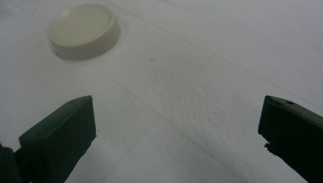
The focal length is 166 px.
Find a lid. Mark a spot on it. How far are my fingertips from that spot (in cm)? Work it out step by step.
Where the fingertips would meet: pixel (174, 101), depth ≈ 11.2 cm
Lid: pixel (84, 31), depth ≈ 19.1 cm
Ahead = object depth − fingertip depth = 19.1 − 11.2 = 7.9 cm
Right of the fingertips ≈ -9.8 cm
Down from the fingertips ≈ -7.6 cm
Total distance = √(ahead² + right² + down²) = √(7.9² + (-9.8)² + (-7.6)²) = 14.7 cm
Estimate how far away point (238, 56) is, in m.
0.183
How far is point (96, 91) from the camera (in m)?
0.170
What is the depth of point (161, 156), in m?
0.133
